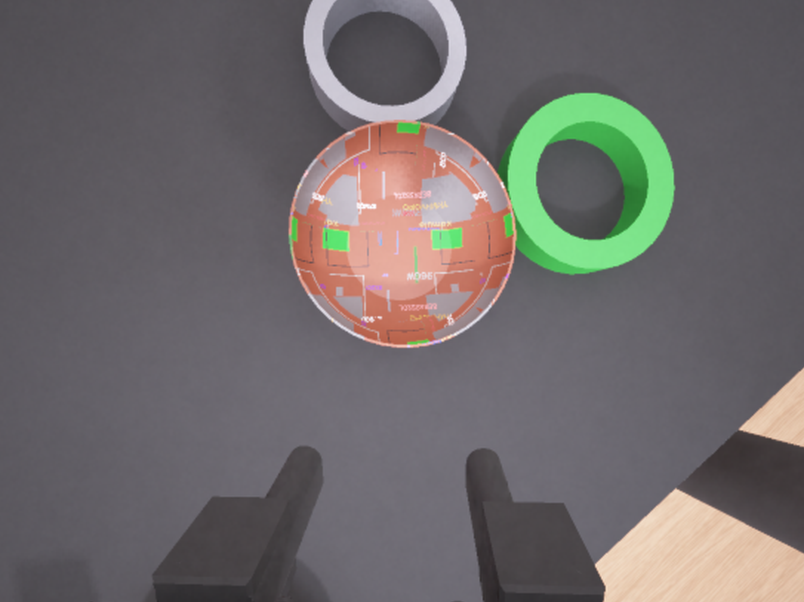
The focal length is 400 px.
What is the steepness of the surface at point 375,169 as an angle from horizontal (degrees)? Approximately 44 degrees.
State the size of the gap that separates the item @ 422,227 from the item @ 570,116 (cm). Approximately 1.2 centimeters.
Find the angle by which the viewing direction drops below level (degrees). Approximately 83 degrees.
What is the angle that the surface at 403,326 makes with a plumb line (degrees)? Approximately 42 degrees.
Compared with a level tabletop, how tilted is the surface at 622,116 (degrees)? Approximately 0 degrees.
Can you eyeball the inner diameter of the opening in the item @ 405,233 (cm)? Approximately 12.5 centimeters.
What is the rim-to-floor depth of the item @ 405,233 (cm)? Approximately 3.8 centimeters.
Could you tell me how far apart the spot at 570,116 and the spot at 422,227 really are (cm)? Approximately 11.6 centimeters.
